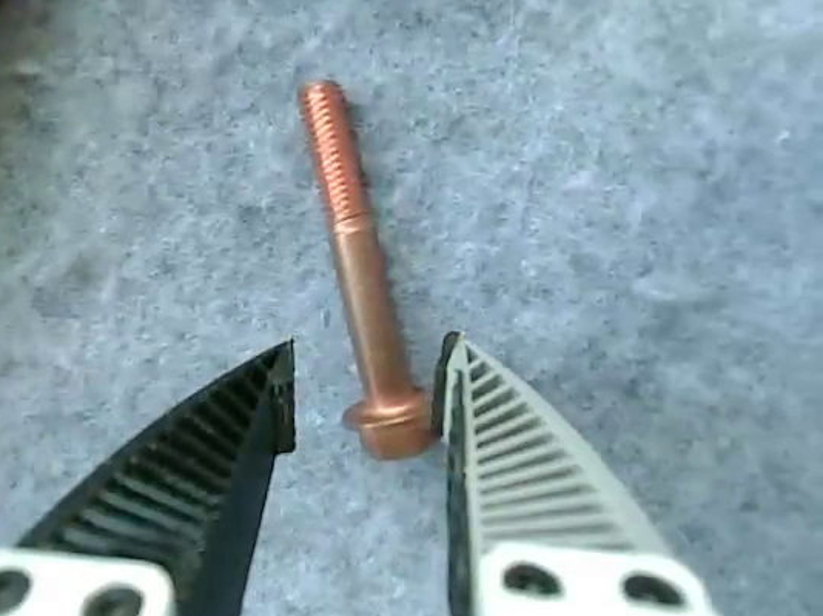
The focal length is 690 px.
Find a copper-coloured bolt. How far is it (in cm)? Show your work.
Location: (358, 273)
Edges: (345, 96), (394, 458)
Size in pixels = √((394 - 345)² + (458 - 96)²) = 365 px
Real size ≈ 7.4 cm
Depth = focal length × real size / size in pixels = 690 × 7.4 / 365 = 14.0 cm
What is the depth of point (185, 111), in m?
0.144
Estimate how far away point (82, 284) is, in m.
0.152
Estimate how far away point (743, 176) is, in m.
0.134
